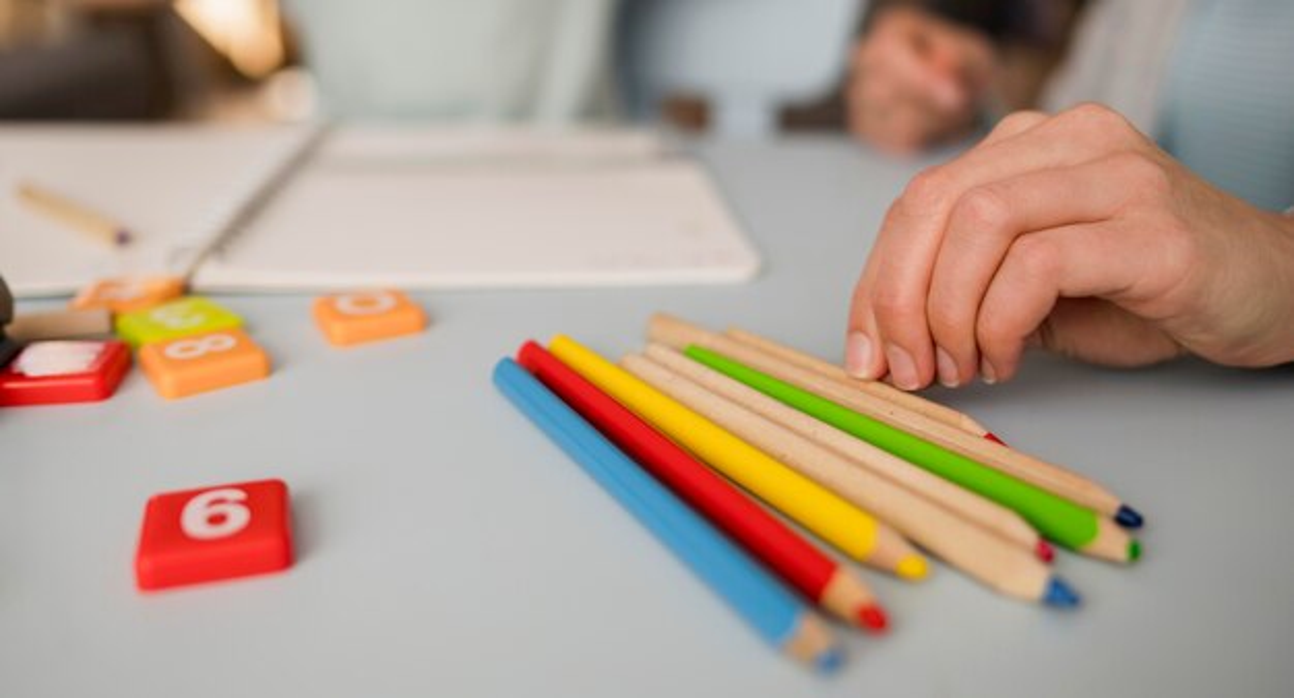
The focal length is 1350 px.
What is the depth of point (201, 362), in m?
0.407
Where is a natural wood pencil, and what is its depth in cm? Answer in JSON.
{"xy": [904, 418], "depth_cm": 35.5}
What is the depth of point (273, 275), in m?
0.493
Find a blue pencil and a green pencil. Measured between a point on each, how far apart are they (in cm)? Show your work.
Blue pencil: pixel (676, 525), depth ~ 31.5 cm
Green pencil: pixel (949, 465), depth ~ 33.0 cm
Gap across the image ~ 6.8 cm
Depth gap = 33.0 - 31.5 = 1.5 cm
Total distance = sqrt(gap across the image**2 + depth gap**2) = sqrt(6.8**2 + 1.5**2) = 7.0 cm
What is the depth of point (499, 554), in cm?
32.5
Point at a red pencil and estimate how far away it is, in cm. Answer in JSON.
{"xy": [712, 494], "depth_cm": 32.0}
